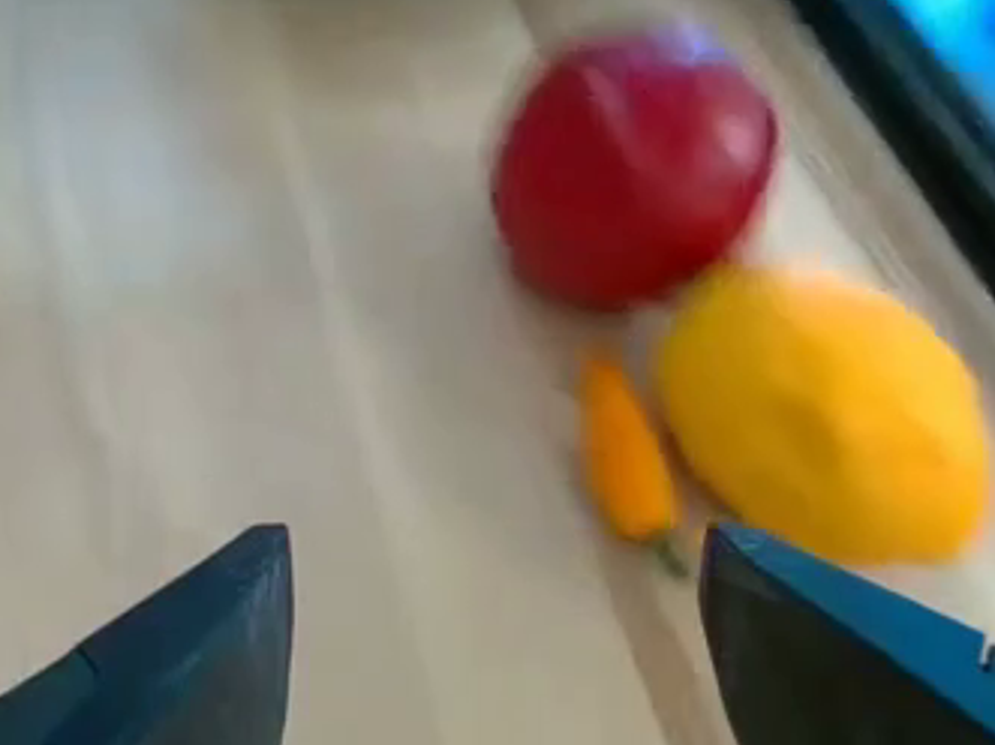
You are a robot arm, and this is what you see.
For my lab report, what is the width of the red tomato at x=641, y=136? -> About 6.9 centimeters.
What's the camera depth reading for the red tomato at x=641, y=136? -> About 21.7 centimeters.
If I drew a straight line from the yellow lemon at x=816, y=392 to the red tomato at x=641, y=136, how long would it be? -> About 6.8 centimeters.
